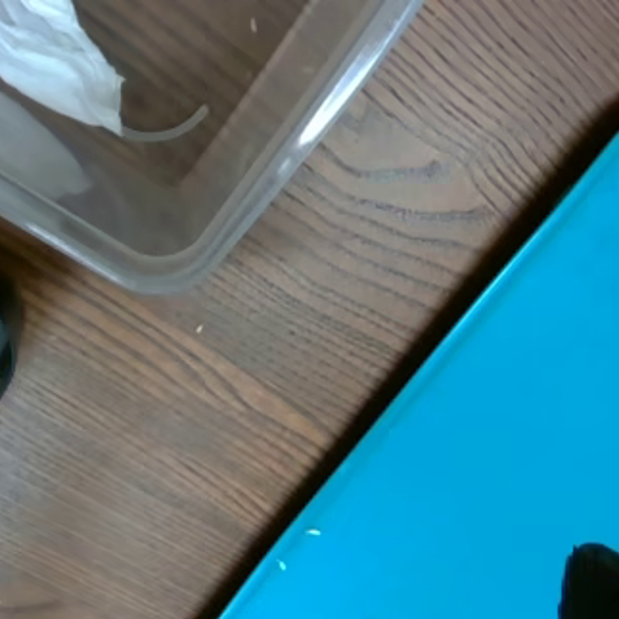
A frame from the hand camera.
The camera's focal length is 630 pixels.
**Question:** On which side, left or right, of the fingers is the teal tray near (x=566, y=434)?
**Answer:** right

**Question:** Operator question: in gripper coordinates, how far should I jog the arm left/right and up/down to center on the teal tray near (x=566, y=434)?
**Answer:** 14.6cm right, then 10.0cm down

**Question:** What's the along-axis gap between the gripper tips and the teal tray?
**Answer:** 18.4cm

